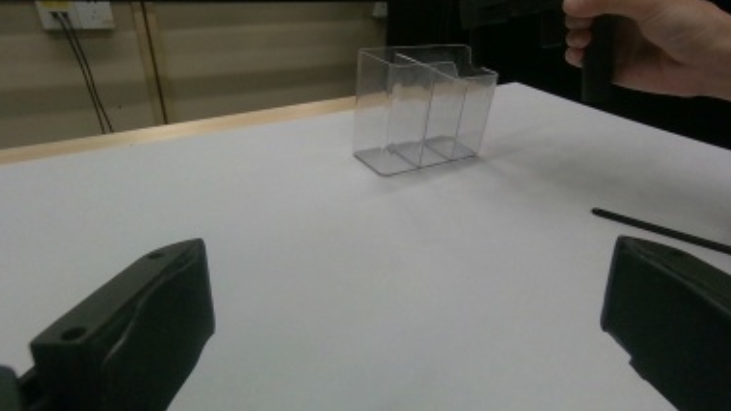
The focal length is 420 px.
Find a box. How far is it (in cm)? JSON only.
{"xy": [424, 106], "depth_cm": 36.5}
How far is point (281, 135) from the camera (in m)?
0.45
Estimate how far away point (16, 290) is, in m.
0.23
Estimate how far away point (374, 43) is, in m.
1.81
